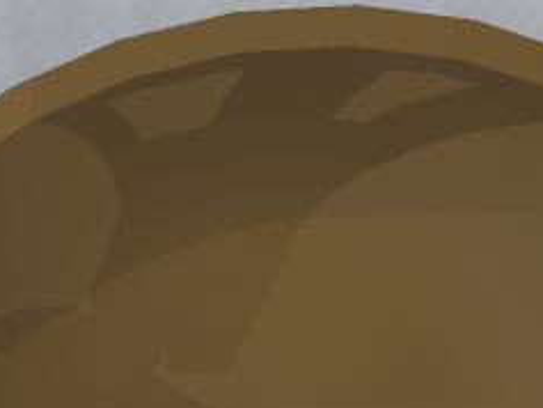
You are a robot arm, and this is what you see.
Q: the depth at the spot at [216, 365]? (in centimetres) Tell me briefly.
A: Around 10 centimeters.
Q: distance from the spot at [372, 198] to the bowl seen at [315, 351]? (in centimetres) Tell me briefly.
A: About 2 centimeters apart.
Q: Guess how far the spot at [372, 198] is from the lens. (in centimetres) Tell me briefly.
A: Looks like 9 centimeters.
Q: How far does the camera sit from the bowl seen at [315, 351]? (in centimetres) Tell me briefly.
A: Estimated at 10 centimeters.
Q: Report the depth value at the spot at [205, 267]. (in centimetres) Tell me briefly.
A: It's about 9 centimeters away.
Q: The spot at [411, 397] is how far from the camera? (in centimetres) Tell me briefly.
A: The spot at [411, 397] sits about 10 centimeters away.
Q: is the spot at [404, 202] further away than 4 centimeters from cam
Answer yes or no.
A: yes
